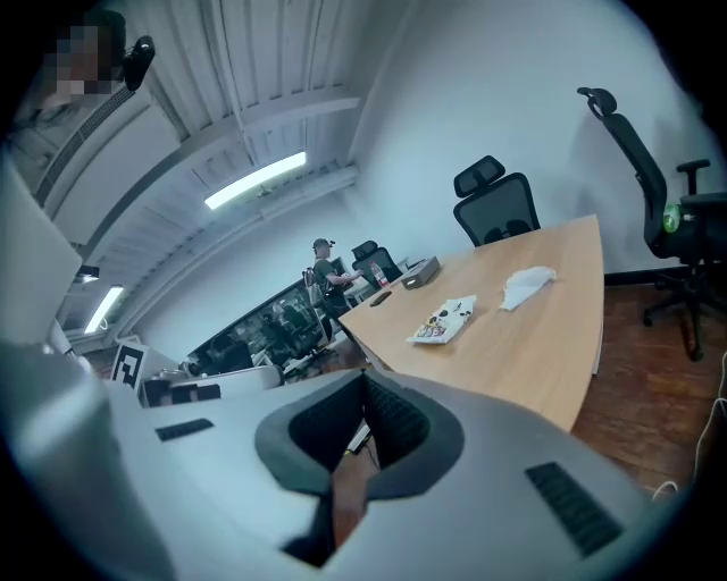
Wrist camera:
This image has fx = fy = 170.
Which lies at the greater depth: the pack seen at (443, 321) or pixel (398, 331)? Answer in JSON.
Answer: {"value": "pixel (398, 331)"}
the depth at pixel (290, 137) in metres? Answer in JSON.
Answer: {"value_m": 1.765}
